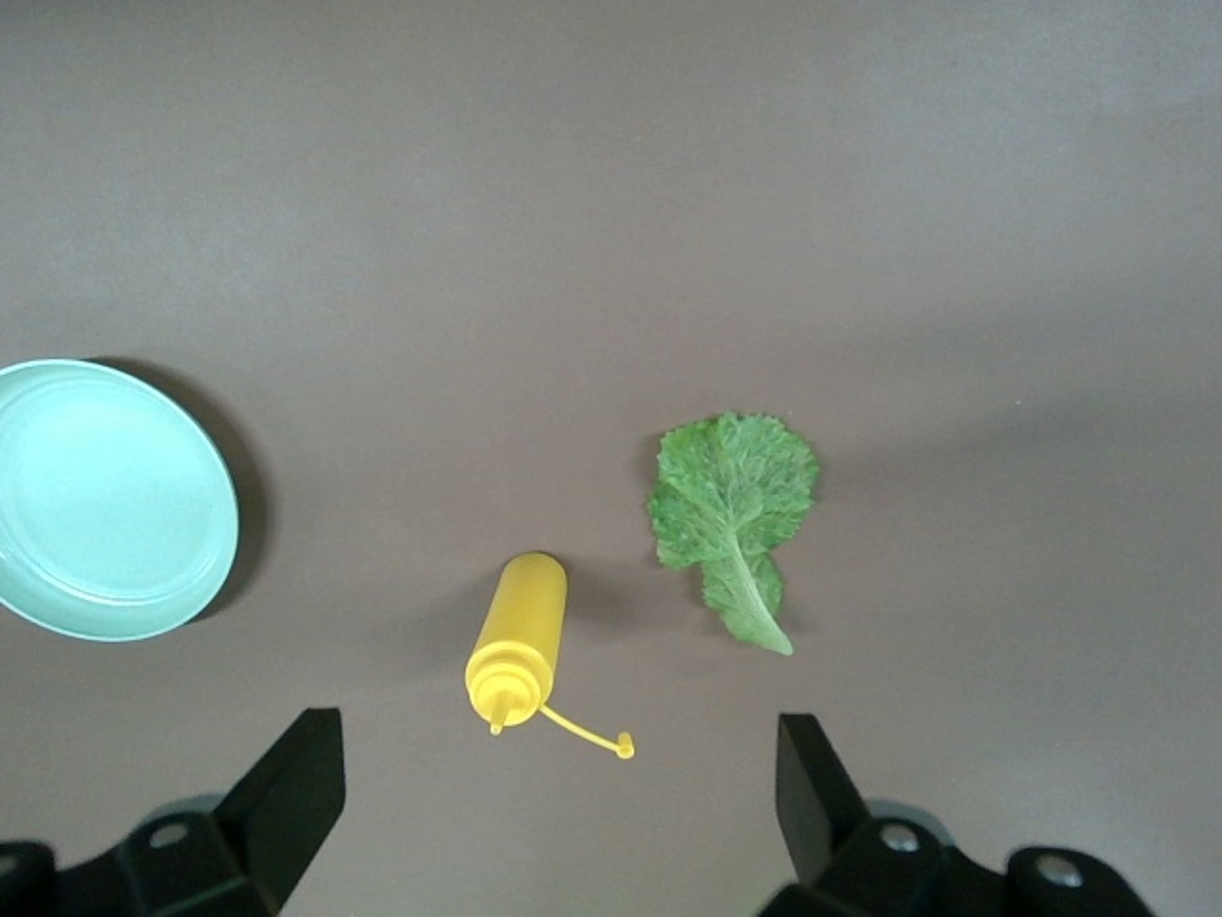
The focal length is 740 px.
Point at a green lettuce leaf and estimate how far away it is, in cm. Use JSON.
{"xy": [734, 499], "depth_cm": 49.5}
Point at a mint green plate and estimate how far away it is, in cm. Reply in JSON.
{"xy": [105, 499], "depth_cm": 50.8}
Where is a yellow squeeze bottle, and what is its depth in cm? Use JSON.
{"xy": [520, 639], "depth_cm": 40.3}
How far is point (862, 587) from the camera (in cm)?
53.5
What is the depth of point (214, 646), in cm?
54.5
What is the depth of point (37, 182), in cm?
45.9
